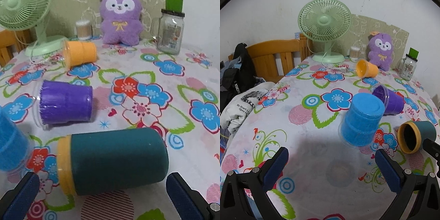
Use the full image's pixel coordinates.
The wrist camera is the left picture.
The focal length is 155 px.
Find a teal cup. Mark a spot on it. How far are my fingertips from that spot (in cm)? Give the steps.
Where the fingertips would meet: at (103, 172), depth ≈ 12.9 cm
Teal cup: at (119, 161), depth ≈ 13.7 cm
Ahead = object depth - fingertip depth = 13.7 - 12.9 = 0.8 cm
Right of the fingertips ≈ 1.4 cm
Down from the fingertips ≈ -0.8 cm
Distance = √(ahead² + right² + down²) = √(0.8² + 1.4² + (-0.8)²) = 1.8 cm
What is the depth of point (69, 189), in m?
0.14
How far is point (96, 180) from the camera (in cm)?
13.5
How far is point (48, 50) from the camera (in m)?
0.45
